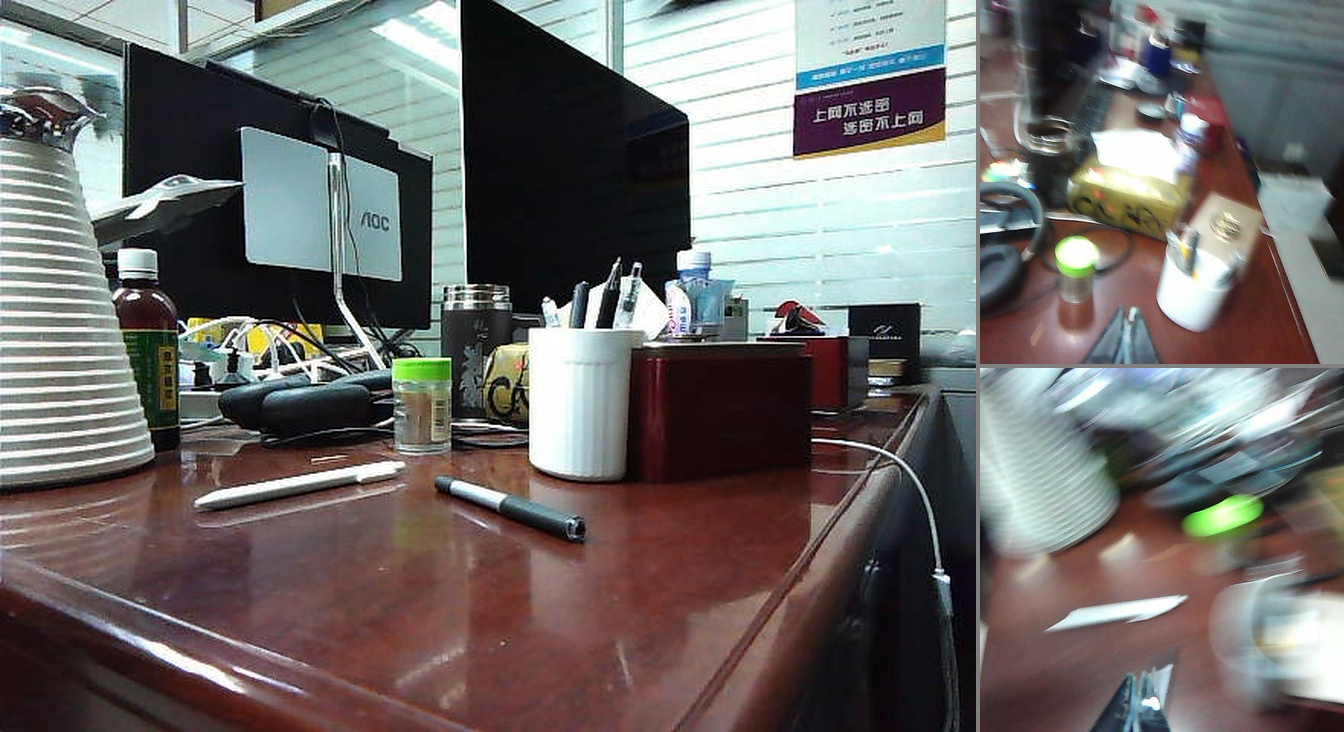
(1) Fingertips to the pen holder at pixel [1194, 293]: how far? Round it. Spell it out.
Solution: Thirty-six centimetres
